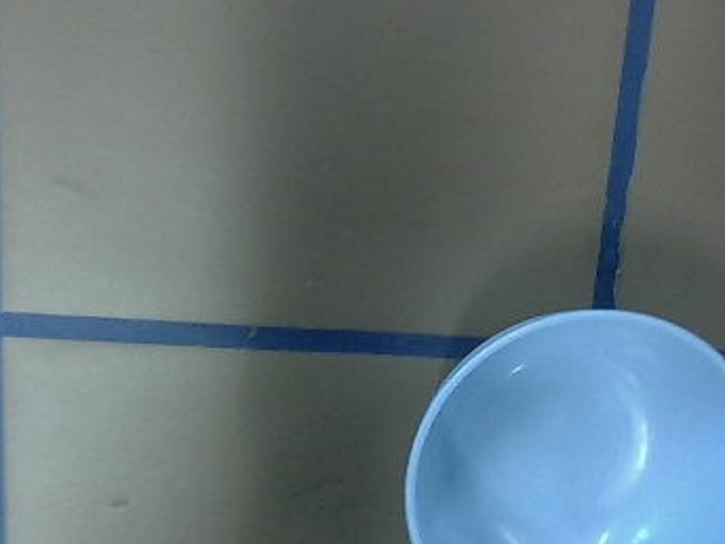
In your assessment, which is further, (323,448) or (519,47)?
(323,448)

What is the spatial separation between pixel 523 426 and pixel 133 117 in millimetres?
194

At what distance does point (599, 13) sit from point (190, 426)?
0.226 meters

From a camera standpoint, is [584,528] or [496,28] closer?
[496,28]

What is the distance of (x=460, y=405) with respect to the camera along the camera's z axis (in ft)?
1.251

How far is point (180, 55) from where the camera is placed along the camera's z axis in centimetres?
36.8

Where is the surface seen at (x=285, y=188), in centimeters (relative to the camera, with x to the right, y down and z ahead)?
(-2.9, -3.2, 37.9)

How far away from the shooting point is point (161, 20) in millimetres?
365

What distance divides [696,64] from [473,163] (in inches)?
3.69

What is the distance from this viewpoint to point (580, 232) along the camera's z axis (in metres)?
0.388

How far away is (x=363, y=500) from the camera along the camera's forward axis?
1.326ft

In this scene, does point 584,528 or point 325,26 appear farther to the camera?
point 584,528

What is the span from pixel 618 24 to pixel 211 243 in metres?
0.176

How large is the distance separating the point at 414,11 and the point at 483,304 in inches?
4.56

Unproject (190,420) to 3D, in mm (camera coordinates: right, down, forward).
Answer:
(-69, 60, 393)

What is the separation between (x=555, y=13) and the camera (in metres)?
0.371

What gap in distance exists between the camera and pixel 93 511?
1.304 feet

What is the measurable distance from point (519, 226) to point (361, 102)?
79mm

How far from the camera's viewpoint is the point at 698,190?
0.387m

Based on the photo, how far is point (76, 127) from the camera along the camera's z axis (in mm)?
370

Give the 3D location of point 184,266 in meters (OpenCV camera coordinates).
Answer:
(-0.069, -0.002, 0.382)
